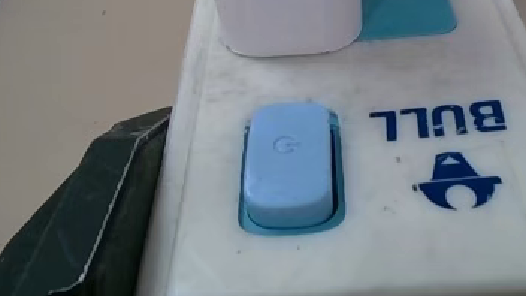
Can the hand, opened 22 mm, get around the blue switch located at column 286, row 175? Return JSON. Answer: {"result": true}
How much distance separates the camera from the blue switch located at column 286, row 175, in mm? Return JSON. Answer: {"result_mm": 72}
